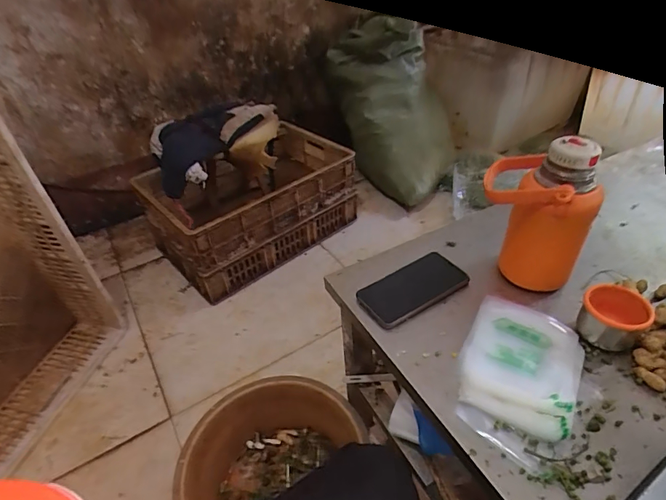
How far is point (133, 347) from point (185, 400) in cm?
27.7

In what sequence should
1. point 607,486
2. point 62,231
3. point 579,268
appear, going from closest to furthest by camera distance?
point 607,486
point 579,268
point 62,231

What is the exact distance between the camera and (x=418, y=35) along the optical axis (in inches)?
64.66

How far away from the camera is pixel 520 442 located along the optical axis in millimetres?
421

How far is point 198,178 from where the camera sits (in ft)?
3.620

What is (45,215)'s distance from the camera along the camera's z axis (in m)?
0.965

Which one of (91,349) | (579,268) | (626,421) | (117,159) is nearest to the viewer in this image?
(626,421)

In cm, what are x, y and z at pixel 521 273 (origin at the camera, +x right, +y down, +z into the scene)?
(26.1, 3.3, 57.6)

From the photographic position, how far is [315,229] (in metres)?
1.453

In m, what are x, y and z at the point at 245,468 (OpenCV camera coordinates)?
(-0.182, 0.453, 0.862)

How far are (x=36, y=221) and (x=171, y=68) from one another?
3.174ft

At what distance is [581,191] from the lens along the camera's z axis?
49.6 cm

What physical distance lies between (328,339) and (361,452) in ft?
2.218

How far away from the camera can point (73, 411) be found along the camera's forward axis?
1015 mm

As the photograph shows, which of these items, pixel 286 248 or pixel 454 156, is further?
pixel 454 156

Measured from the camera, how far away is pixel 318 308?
124.8cm

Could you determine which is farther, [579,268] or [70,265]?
[70,265]

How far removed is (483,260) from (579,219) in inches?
6.41

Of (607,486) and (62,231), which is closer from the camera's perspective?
(607,486)

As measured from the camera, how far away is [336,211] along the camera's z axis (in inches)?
58.55

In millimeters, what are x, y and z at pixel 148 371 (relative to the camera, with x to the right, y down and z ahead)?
(-485, 321, 1096)

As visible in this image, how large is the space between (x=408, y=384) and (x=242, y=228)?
2.884 feet

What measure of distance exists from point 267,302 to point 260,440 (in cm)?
45.2
